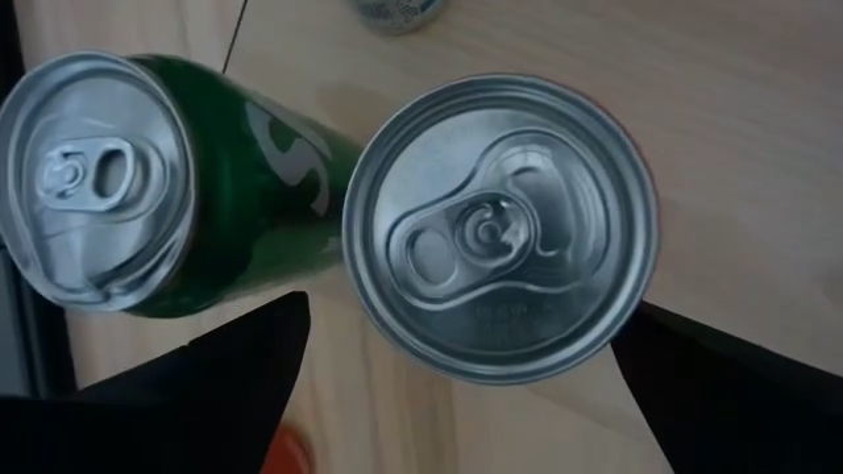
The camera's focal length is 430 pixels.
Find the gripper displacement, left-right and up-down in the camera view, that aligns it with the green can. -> That's 0.060 metres left and 0.037 metres up.
